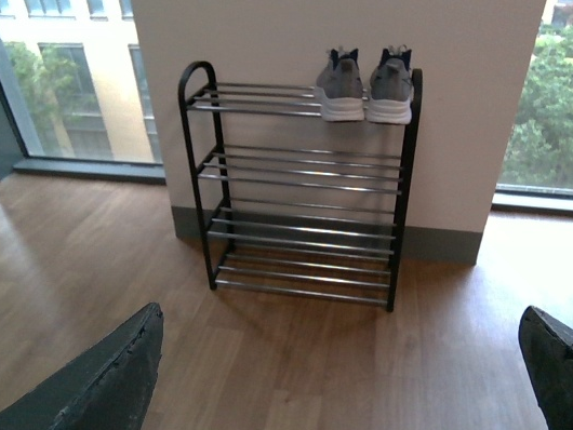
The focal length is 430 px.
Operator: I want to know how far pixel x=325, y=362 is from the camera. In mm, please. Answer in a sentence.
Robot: In this image, the depth of pixel x=325, y=362 is roughly 910 mm.
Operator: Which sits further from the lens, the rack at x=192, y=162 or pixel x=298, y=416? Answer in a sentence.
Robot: Comparing how far pixel x=298, y=416 and the rack at x=192, y=162 are from the camera, the farther is the rack at x=192, y=162.
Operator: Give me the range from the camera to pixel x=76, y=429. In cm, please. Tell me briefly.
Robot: Pixel x=76, y=429 appears at a camera distance of 6.9 cm.
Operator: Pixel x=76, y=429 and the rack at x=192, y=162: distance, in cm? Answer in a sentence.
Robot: Pixel x=76, y=429 and the rack at x=192, y=162 sit about 100.6 cm from each other.
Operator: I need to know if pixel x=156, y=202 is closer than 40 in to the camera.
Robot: No.
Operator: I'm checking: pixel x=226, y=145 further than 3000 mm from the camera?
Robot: No.
